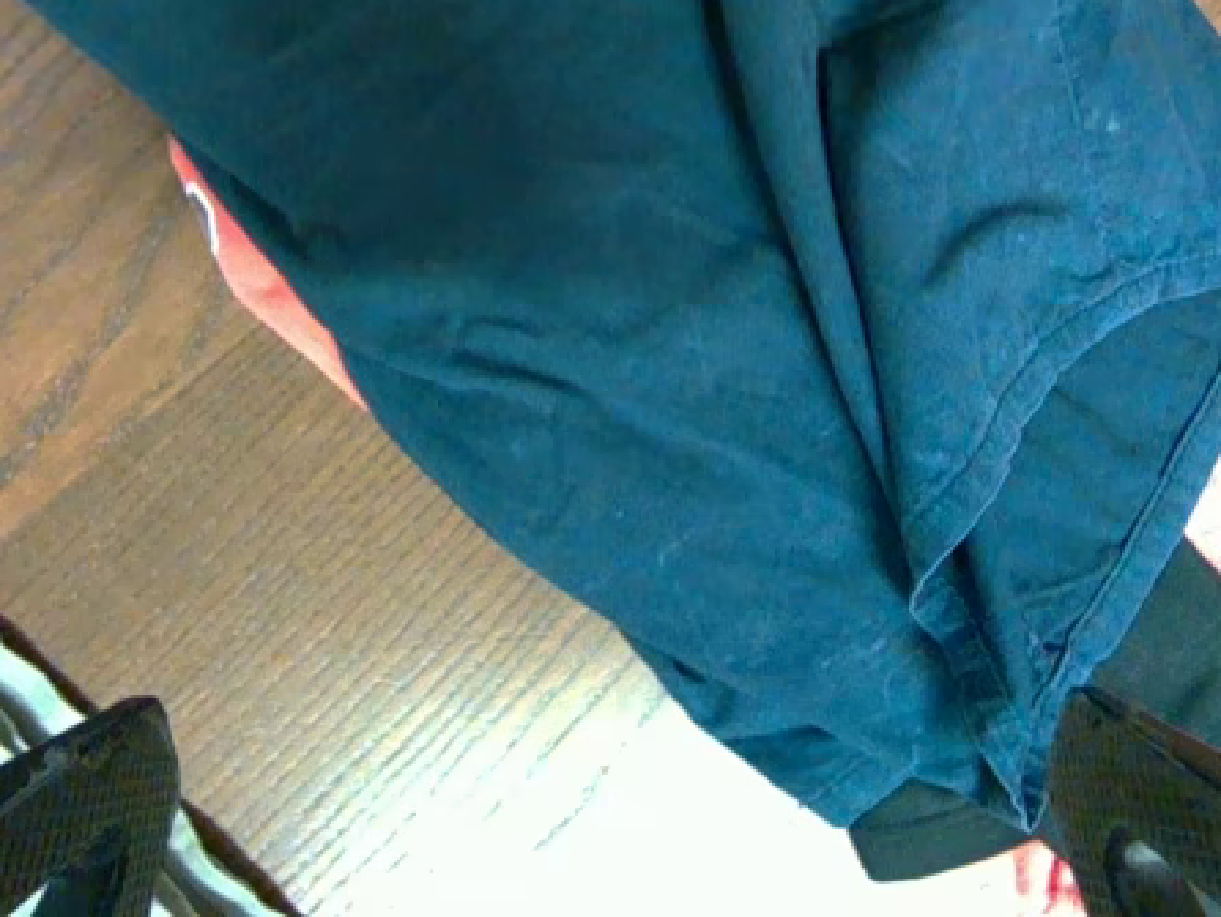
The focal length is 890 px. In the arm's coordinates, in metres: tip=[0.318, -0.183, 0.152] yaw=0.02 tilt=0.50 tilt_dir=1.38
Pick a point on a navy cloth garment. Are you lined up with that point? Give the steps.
Navy cloth garment: at (806, 253)
Where the gripper would land: (545, 597)
Gap right in the image ≈ 0.060 m
Gap up in the image ≈ 0.088 m
Image right, in the arm's axes = (cos(yaw), sin(yaw)) = (cos(0.02), sin(0.02)) = (1.000, 0.020)
Image up, in the arm's axes = (-sin(yaw), cos(yaw)) = (-0.020, 1.000)
Move = gap right × image right + gap up × image up = 0.060 × (1.000, 0.020) + 0.088 × (-0.020, 1.000) = (0.058, 0.089) m
Goal = tip + move = (0.318, -0.183) + (0.058, 0.089) = (0.376, -0.094) m
Length of the move = √(0.058² + 0.089²) = 0.106 m
Lined up (within 0.02 m)? 0.106 ≥ 0.02, so no
